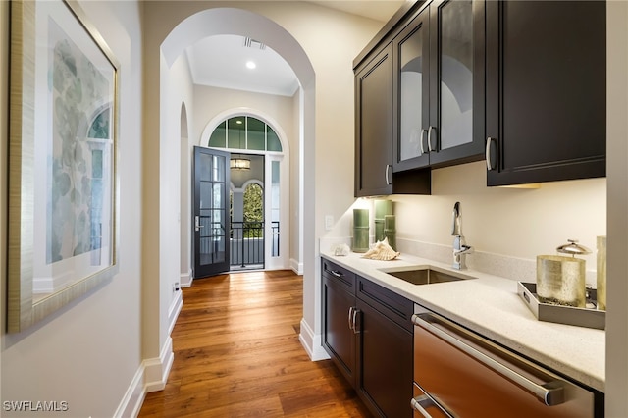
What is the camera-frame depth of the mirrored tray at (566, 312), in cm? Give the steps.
Edges: (518, 295), (605, 328)
Physical span parallel to the image plane ≈ 28.9 cm
Span in the image = √((605 - 518)² + (328 - 295)²) = 93 px
Focal length ≈ 270 px
Distance from the camera = focal length × physical span / span in the image = 270 × 28.9 / 93 = 83.9 cm
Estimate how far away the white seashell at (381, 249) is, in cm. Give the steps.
Edges: (362, 255), (399, 255)
Physical span parallel to the image plane ≈ 26.8 cm
Span in the image = 399 - 362 = 37 px
Distance from the camera = focal length × physical span / span in the image = 270 × 26.8 / 37 = 195.6 cm
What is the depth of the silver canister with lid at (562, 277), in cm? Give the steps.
Edges: (568, 240), (568, 306)
Physical span parallel to the image plane ≈ 21.7 cm
Span in the image = 306 - 240 = 66 px
Distance from the camera = focal length × physical span / span in the image = 270 × 21.7 / 66 = 88.8 cm
